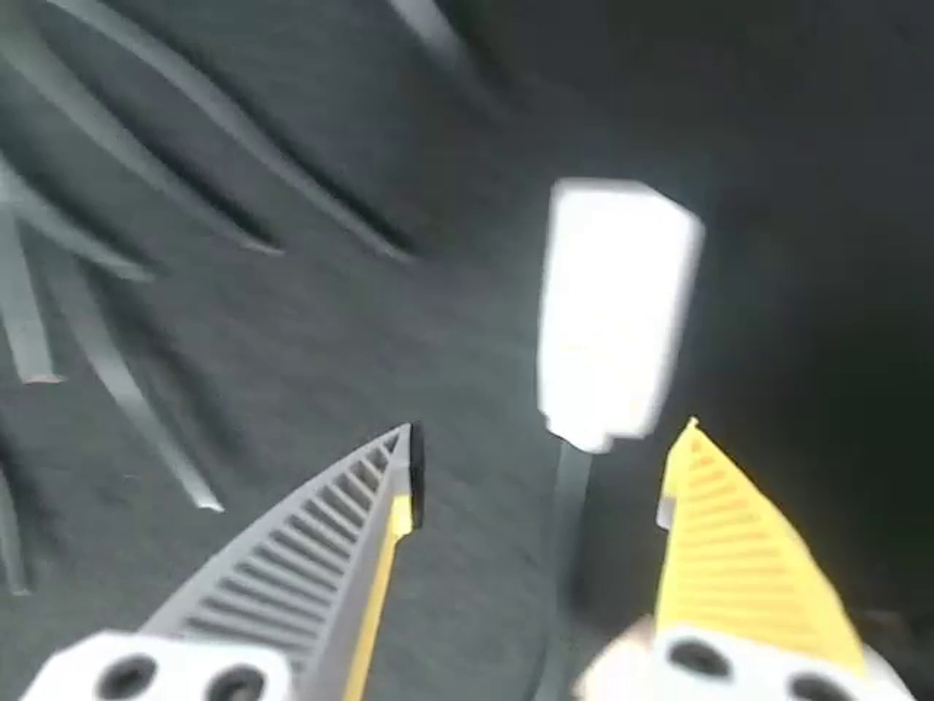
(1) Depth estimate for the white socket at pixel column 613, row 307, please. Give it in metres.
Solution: 0.162 metres
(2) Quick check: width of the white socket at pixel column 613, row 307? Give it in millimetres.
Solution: 35 millimetres
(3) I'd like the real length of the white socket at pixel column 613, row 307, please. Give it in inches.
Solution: 2.7 inches
